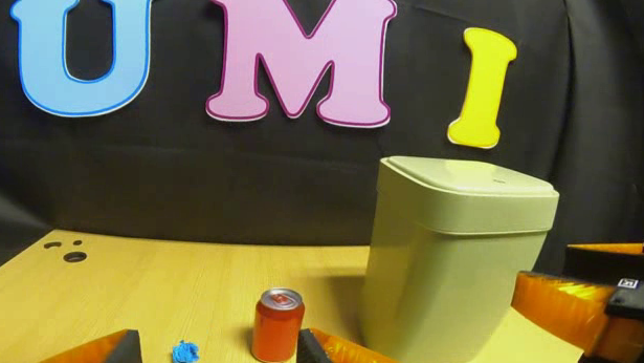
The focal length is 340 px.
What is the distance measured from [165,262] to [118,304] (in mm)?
172

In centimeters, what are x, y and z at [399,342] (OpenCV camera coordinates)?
(11.0, 21.8, 36.7)

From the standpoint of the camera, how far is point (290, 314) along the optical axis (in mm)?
371

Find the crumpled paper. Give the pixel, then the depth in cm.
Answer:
(183, 351), 35.4 cm

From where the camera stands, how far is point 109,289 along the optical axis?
0.471 m

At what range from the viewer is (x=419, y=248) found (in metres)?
0.332

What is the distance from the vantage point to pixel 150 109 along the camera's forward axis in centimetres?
55.9

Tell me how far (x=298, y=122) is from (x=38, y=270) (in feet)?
2.038

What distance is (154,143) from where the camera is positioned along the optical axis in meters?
0.584

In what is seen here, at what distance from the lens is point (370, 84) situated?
634mm

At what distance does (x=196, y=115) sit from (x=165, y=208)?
23.5 cm

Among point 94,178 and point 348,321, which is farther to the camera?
point 94,178

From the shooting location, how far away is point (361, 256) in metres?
0.751

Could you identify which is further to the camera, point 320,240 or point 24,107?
point 320,240

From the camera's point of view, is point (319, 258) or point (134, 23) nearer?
point (134, 23)

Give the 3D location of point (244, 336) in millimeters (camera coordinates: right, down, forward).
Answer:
(-99, 256, 433)

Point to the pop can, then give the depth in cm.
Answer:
(276,325), 36.9 cm

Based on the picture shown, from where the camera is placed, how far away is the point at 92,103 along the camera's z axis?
20.14 inches

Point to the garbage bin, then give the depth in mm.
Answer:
(451,260), 317 mm

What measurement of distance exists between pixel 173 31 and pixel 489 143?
28.52 inches
